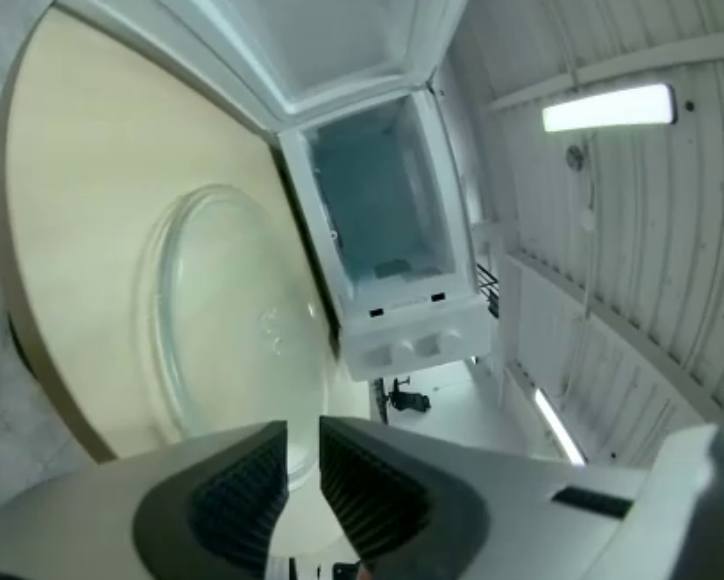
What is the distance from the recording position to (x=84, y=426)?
5.2cm

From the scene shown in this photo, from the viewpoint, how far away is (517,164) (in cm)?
299.8

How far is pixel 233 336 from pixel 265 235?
13.9cm

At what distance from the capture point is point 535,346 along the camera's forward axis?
142.94 inches

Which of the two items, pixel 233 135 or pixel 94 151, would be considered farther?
pixel 233 135

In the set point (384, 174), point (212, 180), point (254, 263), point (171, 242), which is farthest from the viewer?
point (384, 174)

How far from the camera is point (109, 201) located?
82 mm

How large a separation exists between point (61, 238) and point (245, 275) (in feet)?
0.476

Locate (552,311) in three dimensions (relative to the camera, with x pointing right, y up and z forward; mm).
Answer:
(2330, -256, 3053)

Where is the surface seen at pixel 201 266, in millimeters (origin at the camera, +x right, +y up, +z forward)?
(-98, 14, 145)

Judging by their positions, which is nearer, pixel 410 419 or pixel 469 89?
pixel 469 89

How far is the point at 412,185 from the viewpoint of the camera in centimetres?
60.2

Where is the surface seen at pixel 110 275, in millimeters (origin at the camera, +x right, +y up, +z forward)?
(-100, 6, 78)

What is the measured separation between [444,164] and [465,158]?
461.1cm

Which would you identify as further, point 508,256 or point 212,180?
point 508,256

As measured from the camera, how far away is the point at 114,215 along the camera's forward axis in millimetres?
85

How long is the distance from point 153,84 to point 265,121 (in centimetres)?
19.1

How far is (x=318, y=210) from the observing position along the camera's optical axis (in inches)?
15.47

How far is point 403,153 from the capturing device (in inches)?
22.42

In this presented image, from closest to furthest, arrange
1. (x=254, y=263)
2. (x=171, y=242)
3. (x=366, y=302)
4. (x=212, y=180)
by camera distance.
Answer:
(x=171, y=242) < (x=212, y=180) < (x=254, y=263) < (x=366, y=302)

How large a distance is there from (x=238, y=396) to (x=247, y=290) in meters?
0.086

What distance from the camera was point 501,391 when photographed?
15.152 feet

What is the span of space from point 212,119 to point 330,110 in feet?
0.635
